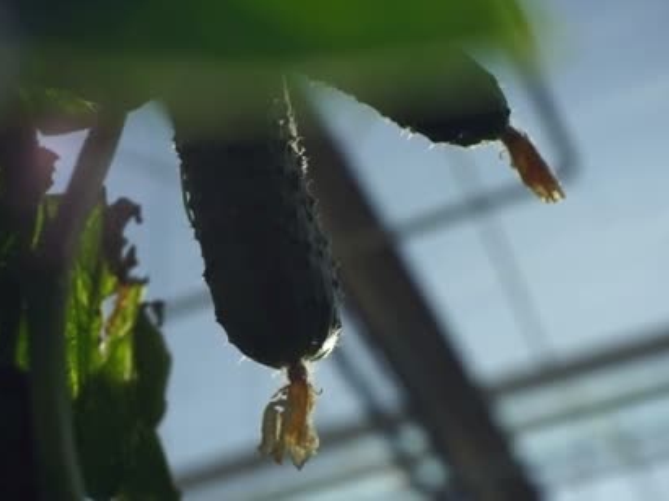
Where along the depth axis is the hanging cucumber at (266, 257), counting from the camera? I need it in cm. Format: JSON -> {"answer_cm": 63.4}
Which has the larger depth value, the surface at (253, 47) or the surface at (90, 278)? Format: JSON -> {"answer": "surface at (90, 278)"}
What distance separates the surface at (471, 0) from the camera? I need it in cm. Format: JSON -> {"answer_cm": 34.1}
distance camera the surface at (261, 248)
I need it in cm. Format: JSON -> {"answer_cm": 63.4}
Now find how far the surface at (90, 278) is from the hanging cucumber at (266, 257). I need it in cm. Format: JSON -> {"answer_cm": 9.7}
